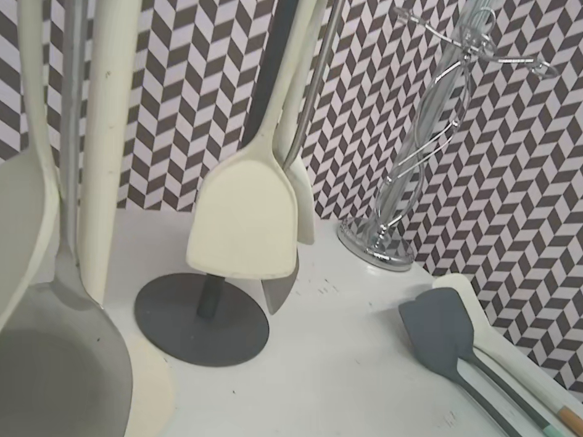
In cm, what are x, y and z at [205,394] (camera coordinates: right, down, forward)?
(-7.3, 14.3, 34.0)

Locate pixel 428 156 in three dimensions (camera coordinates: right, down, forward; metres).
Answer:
(0.272, -0.110, 0.852)

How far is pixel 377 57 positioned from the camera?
0.710 metres

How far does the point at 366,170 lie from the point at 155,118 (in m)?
0.424

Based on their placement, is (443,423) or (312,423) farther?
(443,423)

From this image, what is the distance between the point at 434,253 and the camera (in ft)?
2.755

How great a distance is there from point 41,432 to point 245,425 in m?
0.151

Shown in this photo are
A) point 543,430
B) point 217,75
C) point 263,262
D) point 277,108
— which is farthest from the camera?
point 217,75

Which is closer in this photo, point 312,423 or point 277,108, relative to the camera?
point 277,108

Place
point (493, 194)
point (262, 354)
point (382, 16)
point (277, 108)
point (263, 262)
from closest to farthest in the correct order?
point (277, 108) < point (263, 262) < point (262, 354) < point (382, 16) < point (493, 194)

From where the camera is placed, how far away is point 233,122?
2.012 ft

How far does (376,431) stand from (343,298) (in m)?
0.209

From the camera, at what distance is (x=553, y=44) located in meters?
0.702

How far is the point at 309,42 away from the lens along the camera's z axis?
1.093 feet

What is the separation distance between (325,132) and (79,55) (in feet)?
1.851

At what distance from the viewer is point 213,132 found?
604 mm

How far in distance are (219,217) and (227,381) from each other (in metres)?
0.143

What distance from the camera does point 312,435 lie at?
13.53 inches

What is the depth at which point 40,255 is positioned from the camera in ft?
0.633

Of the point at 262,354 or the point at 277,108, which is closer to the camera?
the point at 277,108

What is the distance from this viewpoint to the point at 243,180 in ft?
1.104

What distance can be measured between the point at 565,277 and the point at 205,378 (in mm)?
595

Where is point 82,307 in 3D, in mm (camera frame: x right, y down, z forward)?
(-120, 49, 232)
